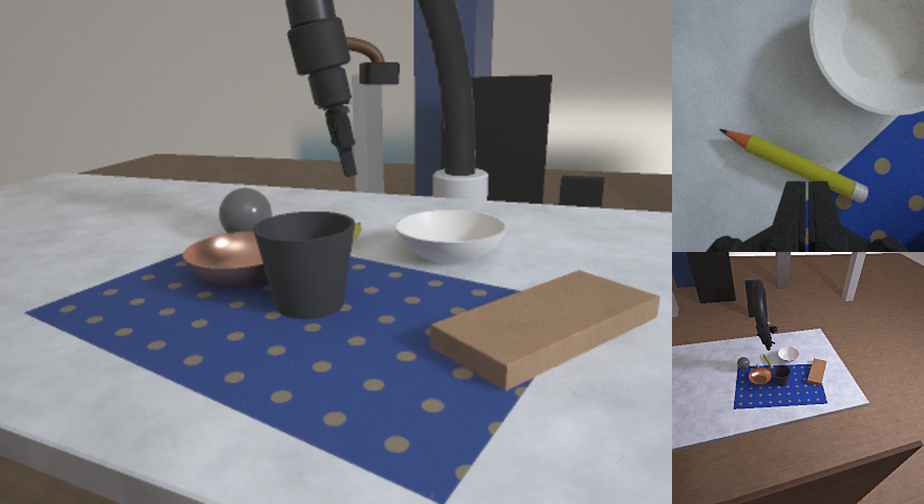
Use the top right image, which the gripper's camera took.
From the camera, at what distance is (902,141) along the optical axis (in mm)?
183

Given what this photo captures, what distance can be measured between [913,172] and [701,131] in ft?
0.618

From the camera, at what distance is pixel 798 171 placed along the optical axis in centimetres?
17.0

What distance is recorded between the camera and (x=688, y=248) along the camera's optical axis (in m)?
0.190

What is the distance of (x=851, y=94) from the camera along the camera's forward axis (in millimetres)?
151

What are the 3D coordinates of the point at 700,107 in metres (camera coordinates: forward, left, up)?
(0.183, 0.083, 0.016)

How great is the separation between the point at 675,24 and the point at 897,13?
0.605 ft

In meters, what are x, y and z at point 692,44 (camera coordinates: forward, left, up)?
(0.180, 0.089, 0.068)

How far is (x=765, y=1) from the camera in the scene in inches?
6.99

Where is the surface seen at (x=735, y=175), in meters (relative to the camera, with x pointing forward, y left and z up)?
(0.186, 0.054, -0.043)

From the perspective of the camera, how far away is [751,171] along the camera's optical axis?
0.609 feet

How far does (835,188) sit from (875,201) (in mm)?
45

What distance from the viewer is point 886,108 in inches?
5.86

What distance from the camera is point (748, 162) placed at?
185 mm

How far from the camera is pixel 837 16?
167 mm
